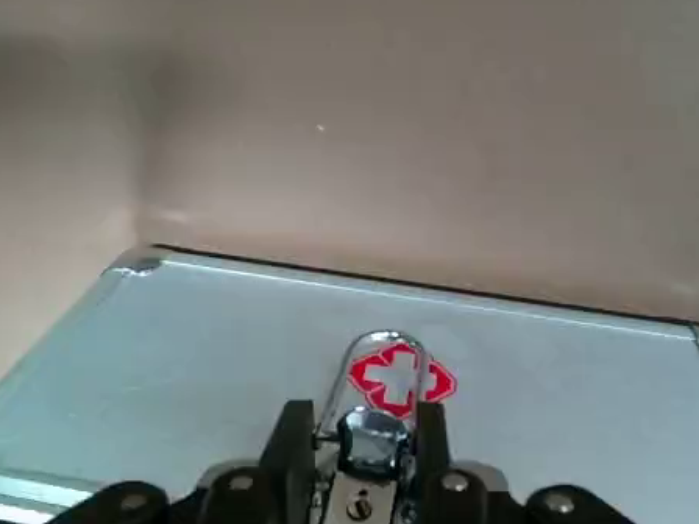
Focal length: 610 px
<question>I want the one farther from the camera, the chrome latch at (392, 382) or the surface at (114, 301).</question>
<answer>the surface at (114, 301)</answer>
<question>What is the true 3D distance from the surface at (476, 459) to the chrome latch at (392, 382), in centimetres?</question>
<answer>3.5 centimetres</answer>
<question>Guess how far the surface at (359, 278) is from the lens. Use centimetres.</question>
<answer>24.3 centimetres</answer>
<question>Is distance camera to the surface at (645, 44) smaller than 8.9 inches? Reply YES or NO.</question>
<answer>YES</answer>
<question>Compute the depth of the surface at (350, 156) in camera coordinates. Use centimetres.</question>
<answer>21.6 centimetres</answer>
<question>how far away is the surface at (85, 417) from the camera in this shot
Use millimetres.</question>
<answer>182 millimetres</answer>
